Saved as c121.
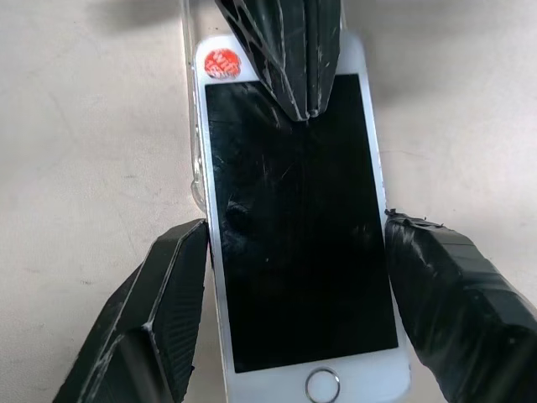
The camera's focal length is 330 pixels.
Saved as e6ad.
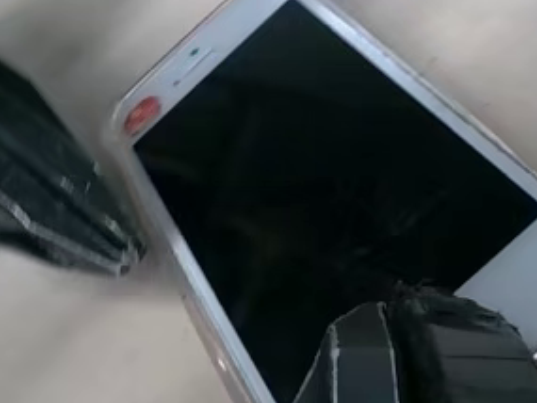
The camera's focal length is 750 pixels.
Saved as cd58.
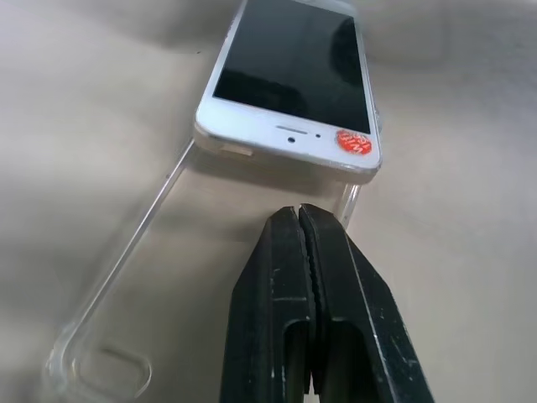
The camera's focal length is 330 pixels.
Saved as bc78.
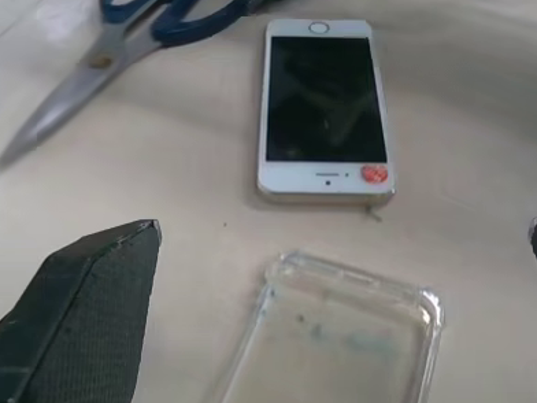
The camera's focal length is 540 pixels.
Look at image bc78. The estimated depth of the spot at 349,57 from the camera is 25.6 cm.
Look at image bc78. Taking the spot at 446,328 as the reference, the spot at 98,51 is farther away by 9.6 cm.
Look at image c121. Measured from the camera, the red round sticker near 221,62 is 10.0 cm away.
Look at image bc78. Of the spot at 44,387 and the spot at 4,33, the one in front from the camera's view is the spot at 44,387.
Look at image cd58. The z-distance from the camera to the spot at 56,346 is 8.0 cm.
